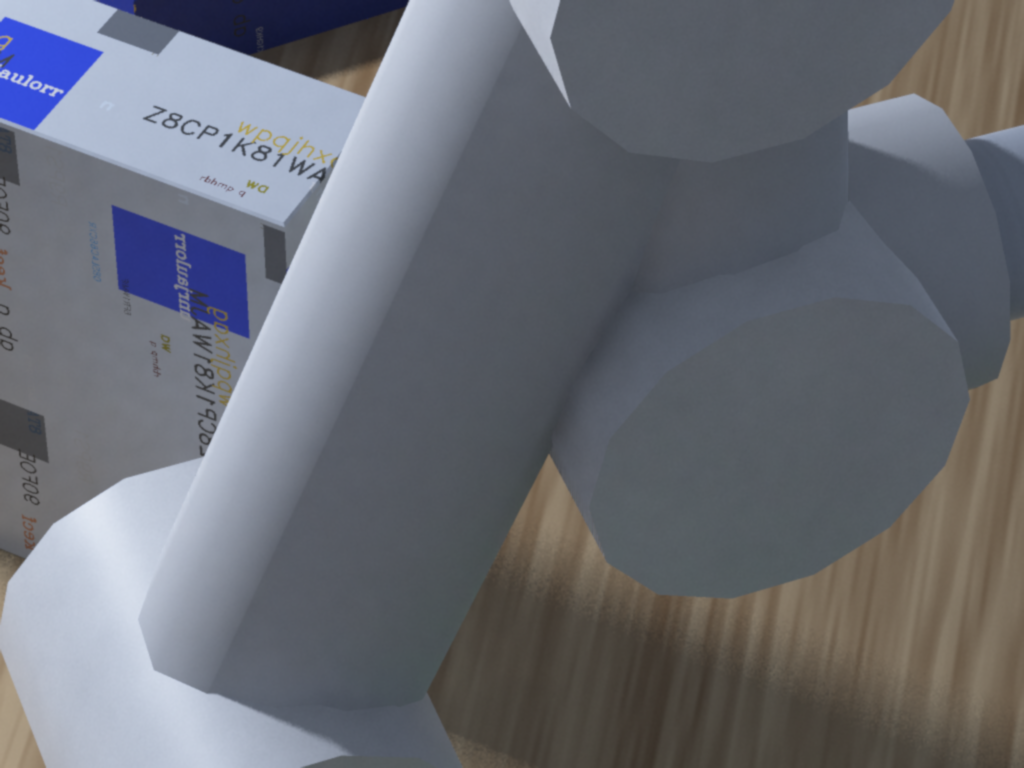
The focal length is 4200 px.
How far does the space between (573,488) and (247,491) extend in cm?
8.1

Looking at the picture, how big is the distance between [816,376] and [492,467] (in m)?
0.08

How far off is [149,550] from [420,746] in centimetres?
9.2

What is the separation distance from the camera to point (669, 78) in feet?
3.06

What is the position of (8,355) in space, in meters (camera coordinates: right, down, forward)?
(-0.148, -0.008, 1.236)

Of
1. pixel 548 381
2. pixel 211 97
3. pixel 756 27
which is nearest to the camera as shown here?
pixel 756 27

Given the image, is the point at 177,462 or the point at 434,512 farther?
the point at 177,462

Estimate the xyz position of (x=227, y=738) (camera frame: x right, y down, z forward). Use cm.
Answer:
(-7.2, 9.0, 106.2)

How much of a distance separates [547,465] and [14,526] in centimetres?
17.0

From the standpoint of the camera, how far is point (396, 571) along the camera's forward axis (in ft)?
3.42

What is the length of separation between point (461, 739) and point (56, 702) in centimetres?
18.3

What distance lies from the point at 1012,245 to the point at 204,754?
243mm

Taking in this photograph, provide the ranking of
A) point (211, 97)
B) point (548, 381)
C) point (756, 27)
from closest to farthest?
point (756, 27), point (548, 381), point (211, 97)

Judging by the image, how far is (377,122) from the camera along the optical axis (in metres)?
0.99

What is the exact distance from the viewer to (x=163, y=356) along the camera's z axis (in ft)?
3.94

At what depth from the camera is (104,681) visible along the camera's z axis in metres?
1.09

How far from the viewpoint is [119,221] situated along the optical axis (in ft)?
3.84

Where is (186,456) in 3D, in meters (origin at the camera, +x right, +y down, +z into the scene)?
(-0.095, 0.021, 1.227)

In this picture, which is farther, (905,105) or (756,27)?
(905,105)

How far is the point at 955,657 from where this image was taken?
1.28 metres

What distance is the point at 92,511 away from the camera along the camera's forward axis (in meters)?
1.12

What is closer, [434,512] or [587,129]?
[587,129]

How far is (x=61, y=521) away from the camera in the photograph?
1.12m
